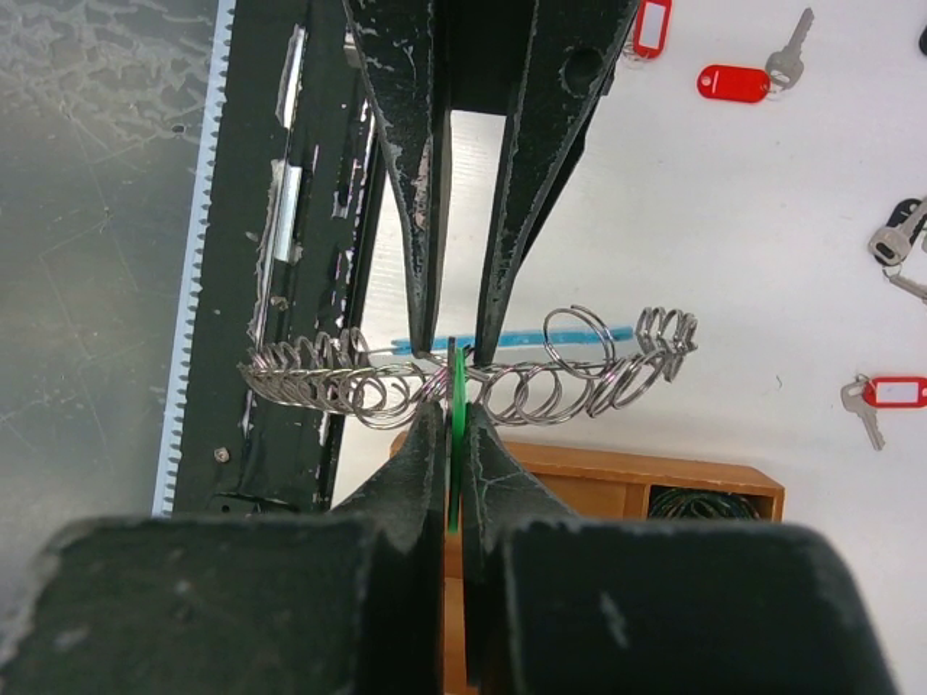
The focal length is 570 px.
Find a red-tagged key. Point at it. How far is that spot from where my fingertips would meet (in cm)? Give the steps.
Where the fingertips would meet: pixel (456, 413), depth ~ 14.9 cm
Red-tagged key: pixel (729, 83), depth ~ 38.7 cm
Forward = object depth - fingertip depth = 38.7 - 14.9 = 23.8 cm
Right of the fingertips ~ 18.5 cm
Down from the fingertips ~ -20.1 cm
Distance = sqrt(forward**2 + right**2 + down**2) = sqrt(23.8**2 + 18.5**2 + (-20.1)**2) = 36.2 cm
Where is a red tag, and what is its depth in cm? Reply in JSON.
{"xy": [652, 25], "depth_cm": 38.7}
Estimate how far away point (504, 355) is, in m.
0.416
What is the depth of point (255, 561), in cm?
3.3
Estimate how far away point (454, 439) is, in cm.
11.8
